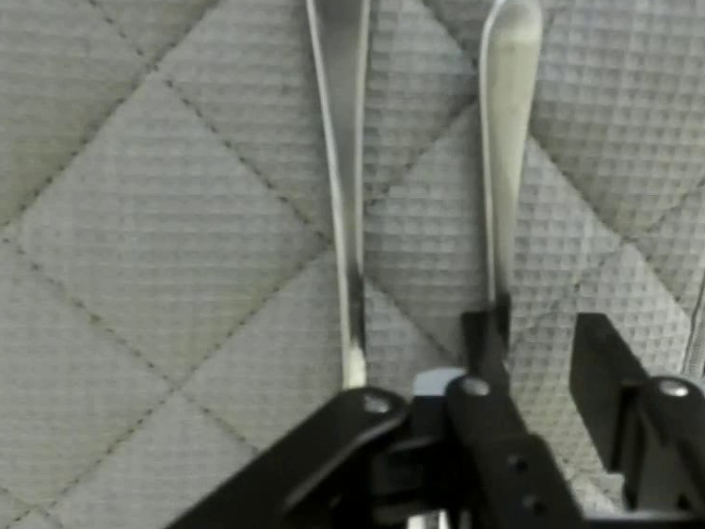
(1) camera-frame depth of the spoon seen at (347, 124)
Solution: It's roughly 15.3 cm from the lens.
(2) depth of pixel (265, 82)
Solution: It's roughly 15.3 cm from the lens.
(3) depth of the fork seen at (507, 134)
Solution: It's roughly 15.8 cm from the lens.
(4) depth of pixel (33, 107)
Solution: It's roughly 15.2 cm from the lens.
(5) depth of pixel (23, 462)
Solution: It's roughly 17.7 cm from the lens.
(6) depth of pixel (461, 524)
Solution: It's roughly 10.9 cm from the lens.
